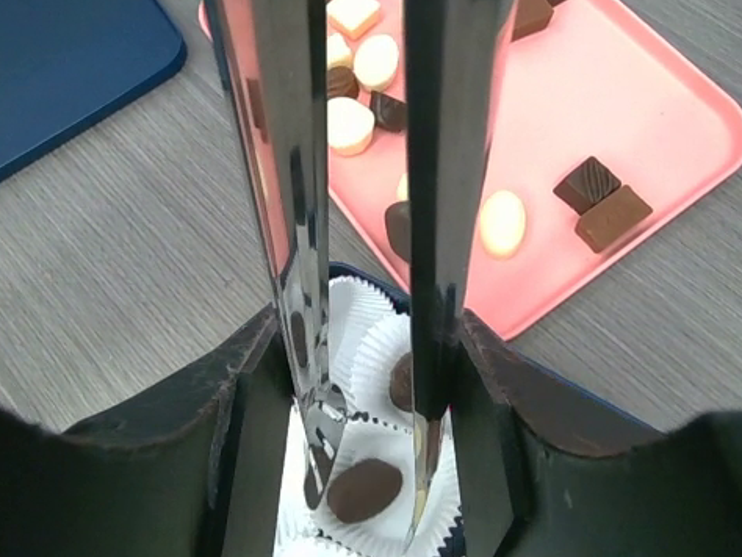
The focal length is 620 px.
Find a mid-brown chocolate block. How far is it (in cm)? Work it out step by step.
Pixel: (622, 210)
Edge pixels: (584, 240), (638, 197)
Size in the image = sqrt((638 - 584)^2 + (240 - 197)^2) = 69 px
Physical size: about 3.7 cm
Depth = focal length * physical size / size in the image = 620 * 3.7 / 69 = 33.2 cm
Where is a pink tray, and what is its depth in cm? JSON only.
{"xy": [594, 85], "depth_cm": 37.2}
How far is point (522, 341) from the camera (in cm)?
31.9
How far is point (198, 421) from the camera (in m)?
0.072
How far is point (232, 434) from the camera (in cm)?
8.4
